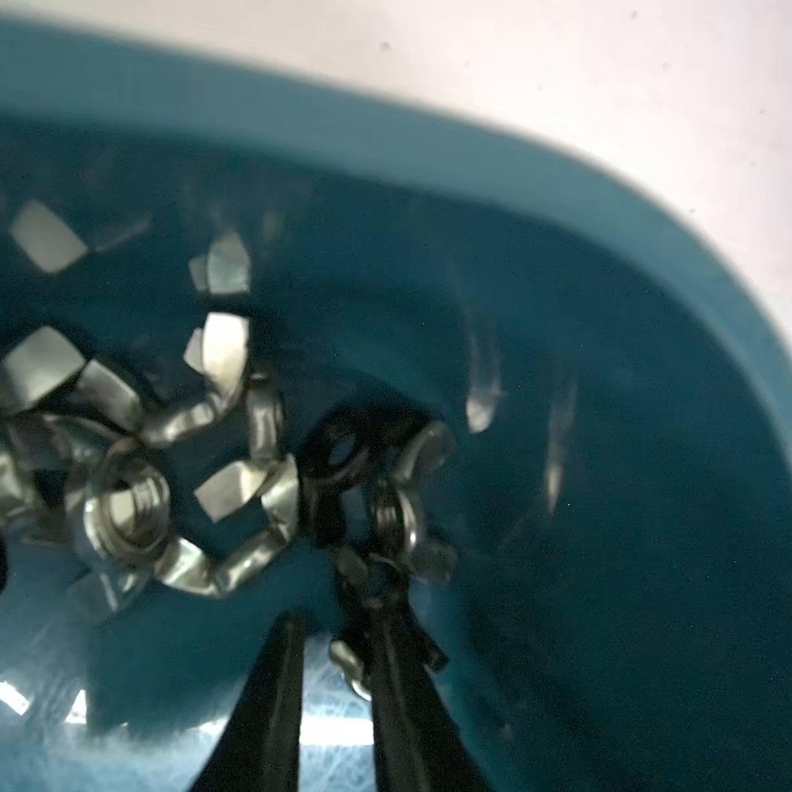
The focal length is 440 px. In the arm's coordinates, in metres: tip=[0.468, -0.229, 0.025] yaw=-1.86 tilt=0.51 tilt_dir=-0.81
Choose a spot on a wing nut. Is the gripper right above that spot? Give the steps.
Wing nut: pixel (404, 509)
Going straight down, the gripper lands at: (334, 631)
Error right in the picture ≈ 0.011 m
Error up in the picture ≈ 0.027 m
Picture right, in the arm's axes = (cos(yaw), sin(yaw)) = (cos(-1.86), sin(-1.86)) = (-0.285, -0.958)
Picture up, in the arm's axes = (-sin(yaw), cos(yaw)) = (0.958, -0.285)
Move = error right * picture right + error up * picture up = 0.011 * (-0.285, -0.958) + 0.027 * (0.958, -0.285) = (0.023, -0.018) m
Goal = tip + move = (0.468, -0.229) + (0.023, -0.018) = (0.491, -0.247) m
Distance to move = sqrt(0.023^2 + (-0.018)^2) = 0.029 m
Lined up (within 0.02 m)? 0.029 >= 0.02, so no
